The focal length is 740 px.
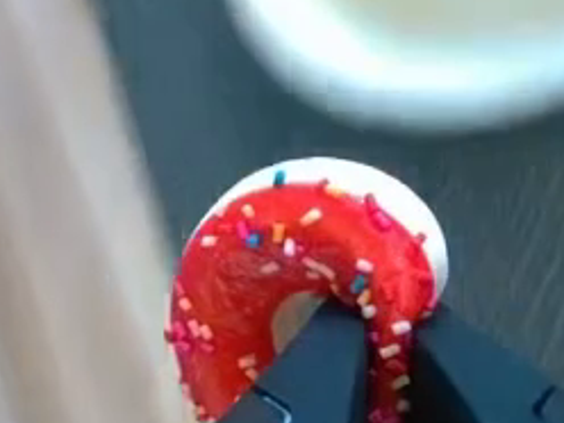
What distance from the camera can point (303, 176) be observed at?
104 mm

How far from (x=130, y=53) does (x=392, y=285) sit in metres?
0.245

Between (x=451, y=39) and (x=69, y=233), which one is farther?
(x=69, y=233)

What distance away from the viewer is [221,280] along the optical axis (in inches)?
4.10

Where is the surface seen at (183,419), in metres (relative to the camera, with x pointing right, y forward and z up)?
(-0.034, 0.263, -0.073)

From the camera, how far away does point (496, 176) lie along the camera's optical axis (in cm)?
21.5

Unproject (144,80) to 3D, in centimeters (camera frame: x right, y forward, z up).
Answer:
(-5.5, 30.6, 5.3)

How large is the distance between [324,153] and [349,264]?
6.25 inches

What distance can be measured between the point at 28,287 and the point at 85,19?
0.392ft

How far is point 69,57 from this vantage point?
13.17 inches

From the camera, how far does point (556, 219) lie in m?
0.203

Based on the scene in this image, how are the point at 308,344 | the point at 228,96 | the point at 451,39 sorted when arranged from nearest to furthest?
the point at 308,344 → the point at 451,39 → the point at 228,96

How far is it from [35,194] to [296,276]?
25.7 cm

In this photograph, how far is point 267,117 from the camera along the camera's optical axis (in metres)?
0.267

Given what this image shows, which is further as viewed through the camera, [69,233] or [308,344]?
[69,233]

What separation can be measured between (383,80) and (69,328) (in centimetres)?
16.9

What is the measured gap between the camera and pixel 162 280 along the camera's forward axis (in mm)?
280

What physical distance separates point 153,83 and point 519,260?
16.5cm

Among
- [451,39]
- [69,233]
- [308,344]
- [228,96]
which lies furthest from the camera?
[69,233]

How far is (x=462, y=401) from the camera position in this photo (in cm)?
7.4

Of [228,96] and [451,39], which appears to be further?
[228,96]

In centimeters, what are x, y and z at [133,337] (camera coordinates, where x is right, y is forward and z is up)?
(-5.5, 28.3, -4.7)

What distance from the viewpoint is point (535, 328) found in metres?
0.201
